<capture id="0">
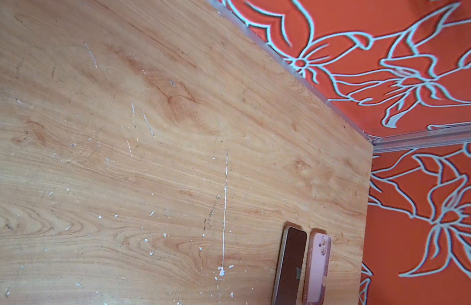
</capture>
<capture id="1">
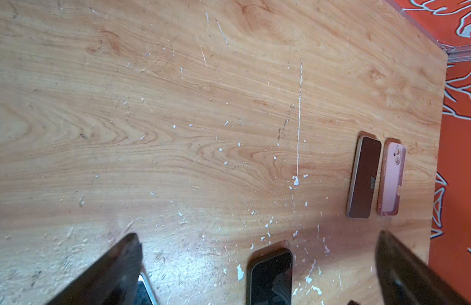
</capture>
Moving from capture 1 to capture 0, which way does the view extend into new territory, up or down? up
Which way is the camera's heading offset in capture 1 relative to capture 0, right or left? left
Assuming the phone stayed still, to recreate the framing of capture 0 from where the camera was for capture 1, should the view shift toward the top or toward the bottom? toward the top
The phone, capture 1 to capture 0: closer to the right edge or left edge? left edge
